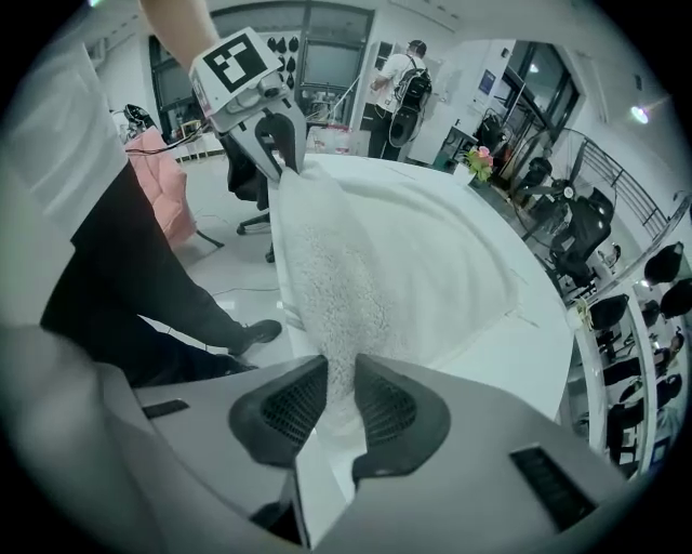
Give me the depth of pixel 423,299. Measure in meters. approx. 0.164 m
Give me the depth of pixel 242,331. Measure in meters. approx. 0.656 m
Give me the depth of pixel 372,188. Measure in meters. approx. 0.274 m
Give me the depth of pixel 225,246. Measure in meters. approx. 1.041 m
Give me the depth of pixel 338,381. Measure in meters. approx. 0.105 m
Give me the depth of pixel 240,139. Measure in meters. approx. 0.147 m
